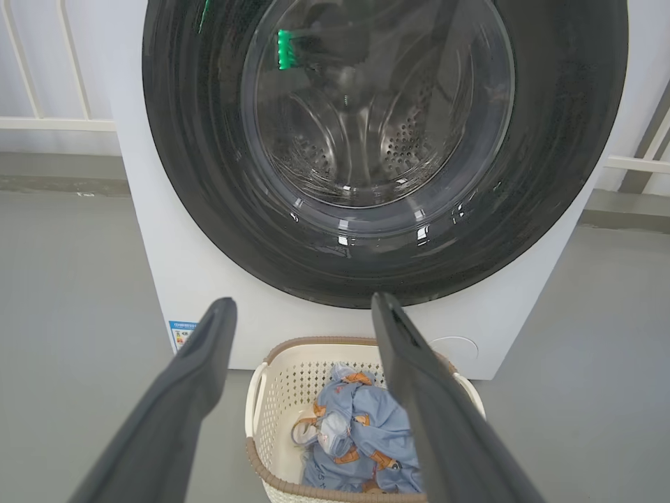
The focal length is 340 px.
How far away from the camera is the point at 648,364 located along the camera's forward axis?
0.738 metres

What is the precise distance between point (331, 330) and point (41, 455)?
457 mm

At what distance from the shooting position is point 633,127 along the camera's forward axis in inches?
49.55

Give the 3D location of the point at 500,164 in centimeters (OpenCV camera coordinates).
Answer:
(18.3, -9.6, 39.4)

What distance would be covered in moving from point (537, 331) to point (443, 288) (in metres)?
0.476

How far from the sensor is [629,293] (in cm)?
94.8

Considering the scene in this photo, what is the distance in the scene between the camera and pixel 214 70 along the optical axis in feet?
1.106

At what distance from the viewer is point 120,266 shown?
0.831m

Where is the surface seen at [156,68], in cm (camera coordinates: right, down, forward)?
(-17.4, -17.9, 31.8)

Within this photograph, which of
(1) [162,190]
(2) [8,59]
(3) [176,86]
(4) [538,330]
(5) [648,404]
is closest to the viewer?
(3) [176,86]

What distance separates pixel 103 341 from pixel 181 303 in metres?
0.268

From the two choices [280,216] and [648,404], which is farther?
[648,404]

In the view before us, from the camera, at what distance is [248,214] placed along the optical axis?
0.408 metres

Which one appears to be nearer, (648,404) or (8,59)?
(648,404)

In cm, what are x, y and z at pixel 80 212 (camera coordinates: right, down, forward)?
(-81.7, -12.3, 104.2)

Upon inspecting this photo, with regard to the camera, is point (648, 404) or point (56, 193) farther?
point (56, 193)

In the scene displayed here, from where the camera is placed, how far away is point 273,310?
0.524 metres

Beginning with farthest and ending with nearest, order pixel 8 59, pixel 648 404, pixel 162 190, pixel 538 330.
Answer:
pixel 8 59, pixel 538 330, pixel 648 404, pixel 162 190

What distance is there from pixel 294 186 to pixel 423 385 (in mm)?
385

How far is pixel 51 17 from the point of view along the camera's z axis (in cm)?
94.2

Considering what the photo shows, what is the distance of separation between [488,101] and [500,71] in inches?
1.38

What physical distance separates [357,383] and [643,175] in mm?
1537

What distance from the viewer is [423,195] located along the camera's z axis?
0.462 m
